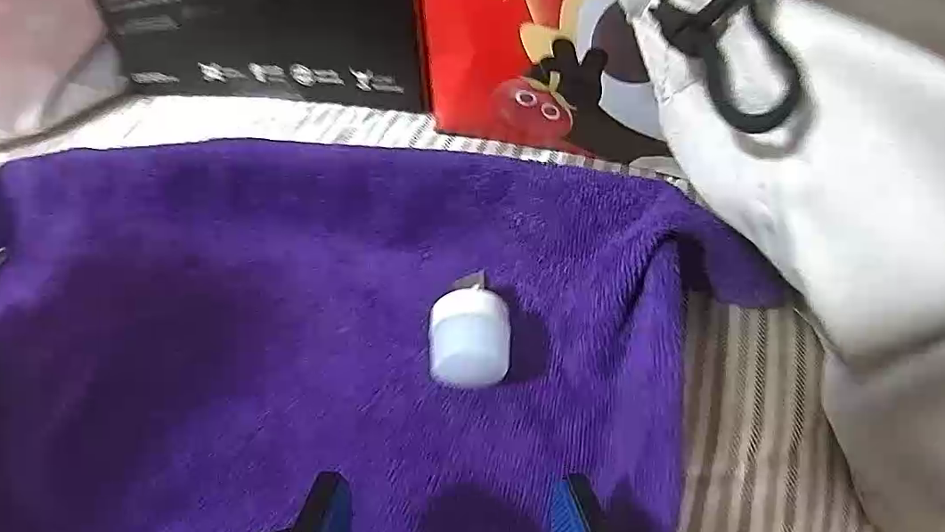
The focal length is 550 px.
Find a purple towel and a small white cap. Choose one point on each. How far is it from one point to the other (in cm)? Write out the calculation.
Purple towel: pixel (200, 330), depth ~ 18.5 cm
Small white cap: pixel (468, 322), depth ~ 15.4 cm
Gap across the image ~ 9.6 cm
Depth gap = 18.5 - 15.4 = 3.1 cm
Distance = sqrt(gap across the image**2 + depth gap**2) = sqrt(9.6**2 + 3.1**2) = 10.1 cm
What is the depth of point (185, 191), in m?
0.200
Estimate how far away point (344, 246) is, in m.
0.195
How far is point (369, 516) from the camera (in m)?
0.148
